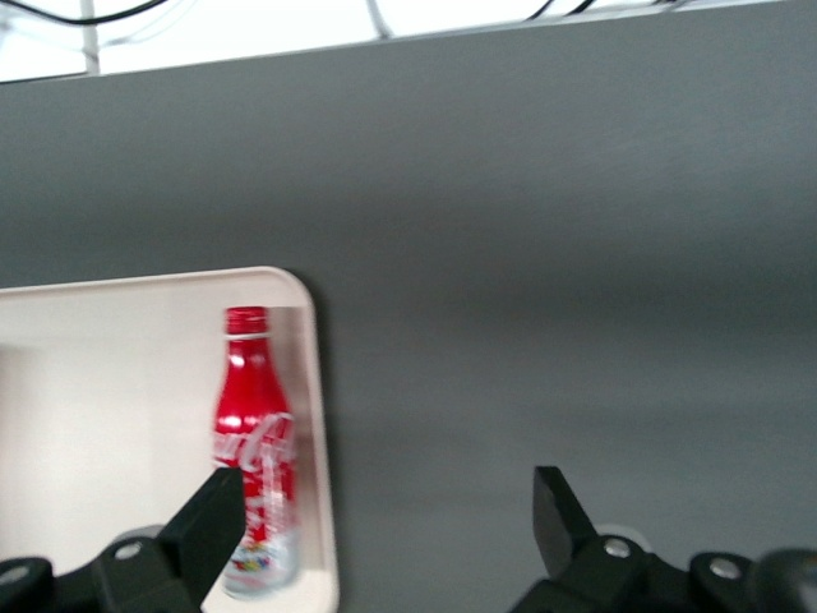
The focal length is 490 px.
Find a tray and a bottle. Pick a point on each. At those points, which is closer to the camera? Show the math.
Tray: pixel (111, 364), depth ~ 37.1 cm
Bottle: pixel (253, 415), depth ~ 31.0 cm
Comparison: 31.0 < 37.1
Answer: bottle
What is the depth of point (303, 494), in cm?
35.6
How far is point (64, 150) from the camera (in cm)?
37.1
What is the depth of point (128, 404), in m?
0.370
